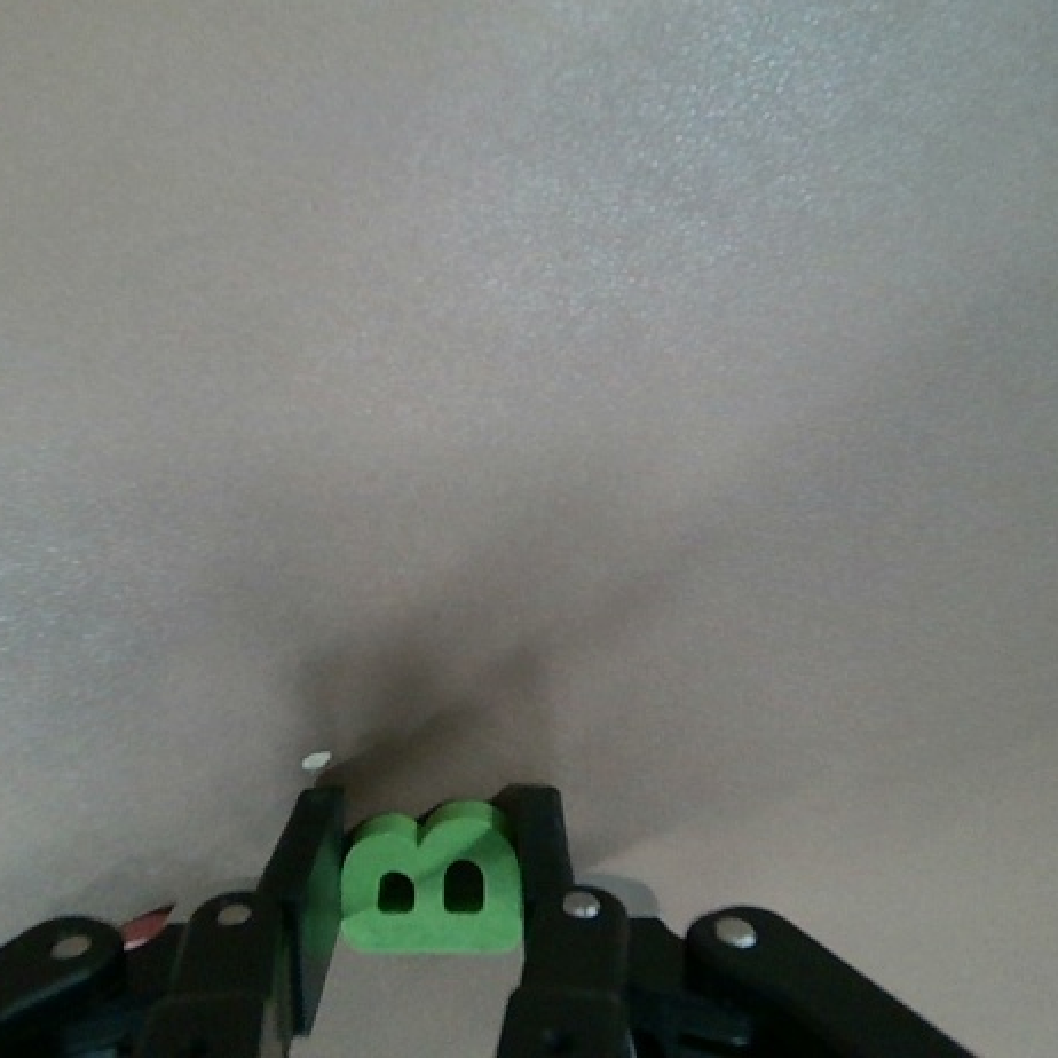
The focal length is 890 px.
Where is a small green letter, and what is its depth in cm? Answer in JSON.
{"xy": [438, 887], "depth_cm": 14.6}
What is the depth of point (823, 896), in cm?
16.1
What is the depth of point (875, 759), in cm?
15.8
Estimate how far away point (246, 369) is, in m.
0.146
